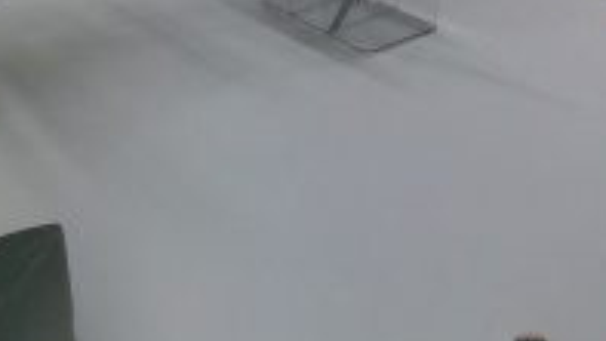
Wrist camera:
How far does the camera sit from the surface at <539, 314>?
roughly 22.1 centimetres
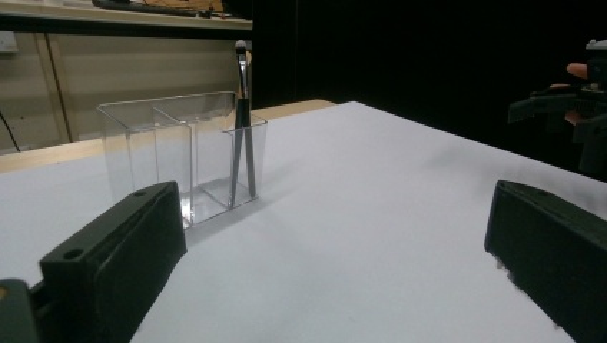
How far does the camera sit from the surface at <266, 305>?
roughly 21.9 centimetres
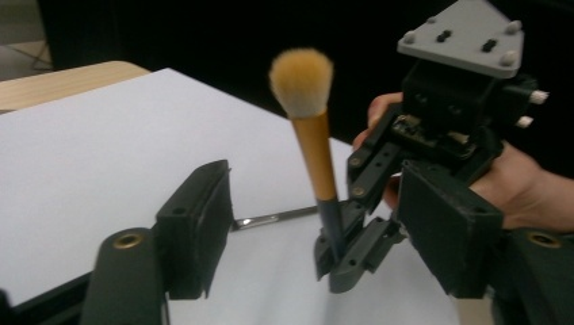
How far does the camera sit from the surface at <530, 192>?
roughly 19.1 centimetres
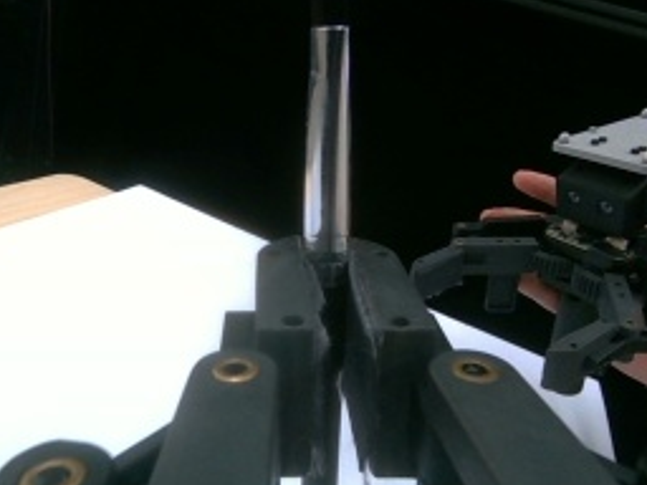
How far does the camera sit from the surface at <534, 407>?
roughly 6.6 centimetres
